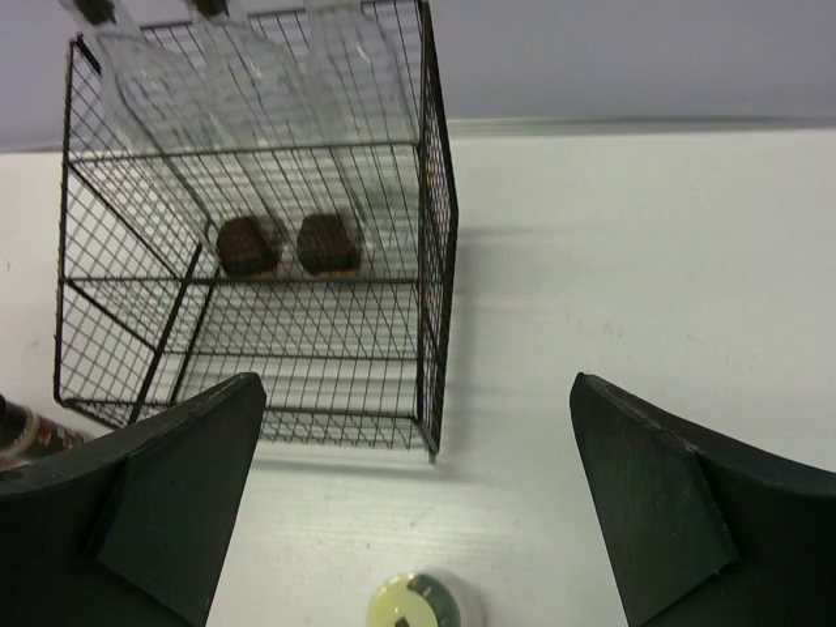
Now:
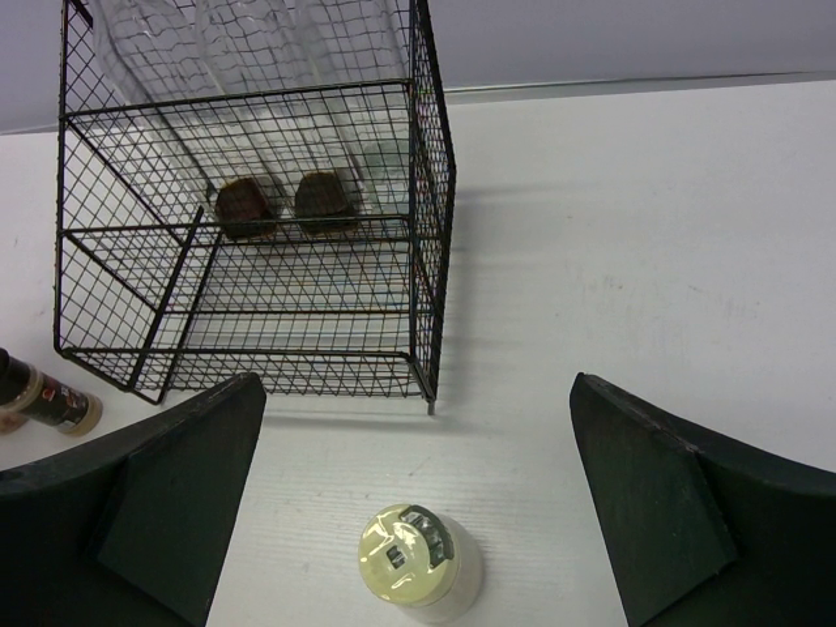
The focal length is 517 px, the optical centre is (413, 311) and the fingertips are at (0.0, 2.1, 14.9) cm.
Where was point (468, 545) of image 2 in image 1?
[470, 601]
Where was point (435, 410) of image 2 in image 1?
[437, 459]
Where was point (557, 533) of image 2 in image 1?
[558, 587]
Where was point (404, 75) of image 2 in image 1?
[414, 136]
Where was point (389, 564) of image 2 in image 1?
out of view
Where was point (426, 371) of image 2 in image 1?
[429, 423]
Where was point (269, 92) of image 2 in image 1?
[278, 146]
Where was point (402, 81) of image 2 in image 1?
[412, 142]
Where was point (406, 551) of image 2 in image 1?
[413, 620]
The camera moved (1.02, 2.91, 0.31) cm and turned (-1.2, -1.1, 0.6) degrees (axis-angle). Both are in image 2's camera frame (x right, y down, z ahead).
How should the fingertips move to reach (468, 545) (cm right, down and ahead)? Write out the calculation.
Same point in image 1: (470, 601)
Lens distortion: small
With the camera's turn undone = (470, 601) rotated by (1.2, 1.1, -0.6) degrees = (482, 587)
Shift in y = 587 - 545 = 42 px
Pixels from centre = 587 - 311 = 276 px
Depth = (focal length × move down - pixels from centre × move ahead) / shift = (517 × 2.91 - 276 × 0.31) / 42 = (1504.47 - 85.56) / 42 = 1418.91 / 42 = 33.8 cm
Right of the camera = (x - centre x) × depth / focal length = (468 - 413) × 33.8 / 517 = 3.6 cm
Down from the camera = (y - centre y) × depth / focal length = (545 - 311) × 33.8 / 517 = 15.3 cm
Offset = (right, down, depth) - fingertips = (3.6, 15.3, 33.8) - (0.0, 2.1, 14.9) = (3.6, 13.2, 18.9) cm
Is that point where the fingertips would close? no
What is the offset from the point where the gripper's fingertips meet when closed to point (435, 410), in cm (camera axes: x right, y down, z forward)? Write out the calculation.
Same point in image 1: (437, 459)
Lens distortion: small
With the camera's turn undone = (437, 459) rotated by (1.2, 1.1, -0.6) degrees = (448, 447)
Shift in y = 447 - 410 = 37 px
Pixels from centre = 447 - 311 = 136 px
Depth = (focal length × move down - pixels from centre × move ahead) / shift = (517 × 2.91 - 136 × 0.31) / 37 = (1504.47 - 42.16) / 37 = 1462.31 / 37 = 39.5 cm
Right of the camera = (x - centre x) × depth / focal length = (435 - 413) × 39.5 / 517 = 1.7 cm
Down from the camera = (y - centre y) × depth / focal length = (410 - 311) × 39.5 / 517 = 7.6 cm
Offset = (right, down, depth) - fingertips = (1.7, 7.6, 39.5) - (0.0, 2.1, 14.9) = (1.7, 5.5, 24.6) cm
Is that point where the fingertips would close? no
